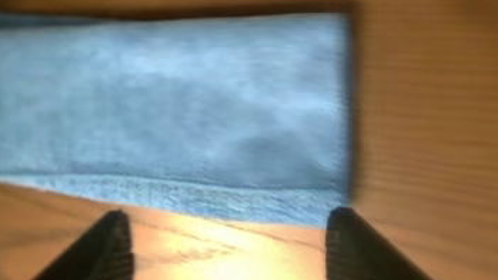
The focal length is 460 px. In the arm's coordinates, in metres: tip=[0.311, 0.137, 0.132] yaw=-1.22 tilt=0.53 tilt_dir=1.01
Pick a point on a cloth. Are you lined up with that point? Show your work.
Cloth: pixel (177, 116)
Where the gripper would land: (320, 139)
Error right in the picture ≈ -0.077 m
Error up in the picture ≈ 0.008 m
Picture right, in the arm's axes = (cos(yaw), sin(yaw)) = (cos(-1.22), sin(-1.22)) = (0.344, -0.939)
Picture up, in the arm's axes = (-sin(yaw), cos(yaw)) = (0.939, 0.344)
Move = error right × picture right + error up × picture up = -0.077 × (0.344, -0.939) + 0.008 × (0.939, 0.344) = (-0.019, 0.075) m
Target = tip + move = (0.311, 0.137) + (-0.019, 0.075) = (0.292, 0.212) m
Length of the move = √((-0.019)² + 0.075²) = 0.077 m
Lined up (within 0.02 m)? 0.077 ≥ 0.02, so no
